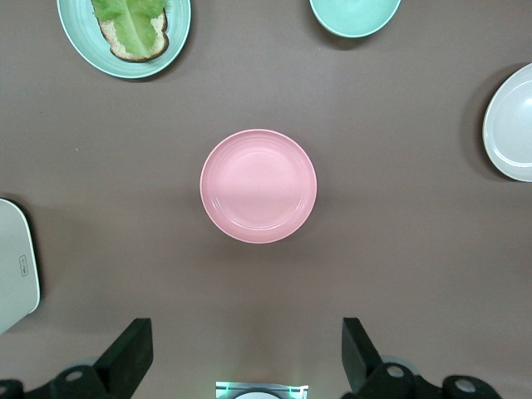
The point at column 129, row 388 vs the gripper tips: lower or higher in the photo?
lower
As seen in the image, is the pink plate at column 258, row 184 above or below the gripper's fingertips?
above
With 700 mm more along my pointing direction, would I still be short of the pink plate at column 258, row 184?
no
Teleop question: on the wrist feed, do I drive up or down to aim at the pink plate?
up
